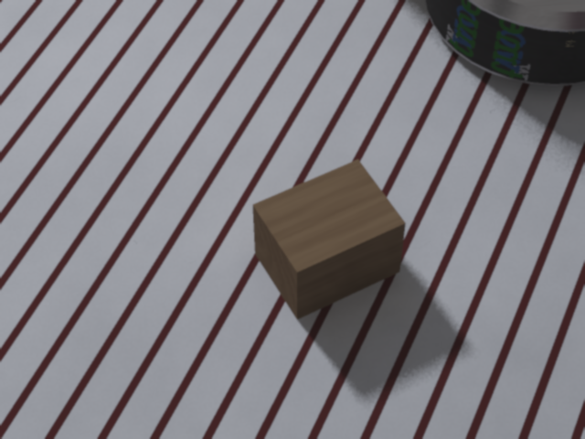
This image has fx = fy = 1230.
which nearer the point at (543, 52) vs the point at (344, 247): The point at (344, 247)
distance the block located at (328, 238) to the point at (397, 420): 5.6 centimeters
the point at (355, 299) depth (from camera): 37.6 centimeters
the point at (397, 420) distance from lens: 35.1 centimeters
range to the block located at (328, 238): 35.8 centimeters
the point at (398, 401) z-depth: 35.5 centimeters
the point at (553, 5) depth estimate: 40.2 centimeters
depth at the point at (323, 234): 35.8 centimeters
